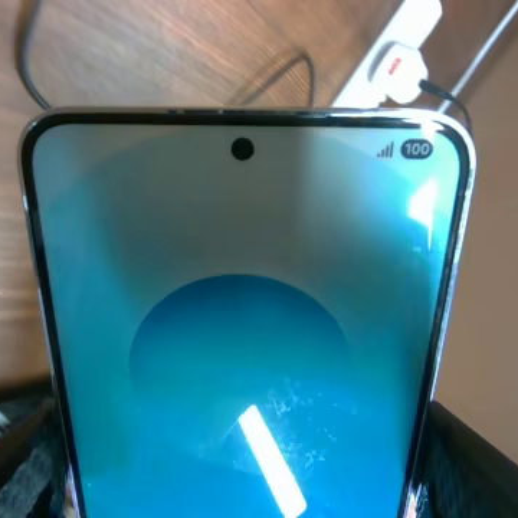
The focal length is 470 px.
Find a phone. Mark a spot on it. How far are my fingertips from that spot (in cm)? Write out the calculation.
Where the fingertips would meet: pixel (240, 425), depth: about 9.5 cm
Phone: pixel (246, 232), depth: about 7.5 cm
Ahead = object depth - fingertip depth = 7.5 - 9.5 = -2.0 cm
Right of the fingertips: about 0.1 cm
Down from the fingertips: about -3.8 cm
Distance = sqrt(ahead^2 + right^2 + down^2) = sqrt((-2.0)^2 + 0.1^2 + (-3.8)^2) = 4.3 cm
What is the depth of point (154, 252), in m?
0.077
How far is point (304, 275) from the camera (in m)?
0.077
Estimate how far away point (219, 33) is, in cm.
34.2
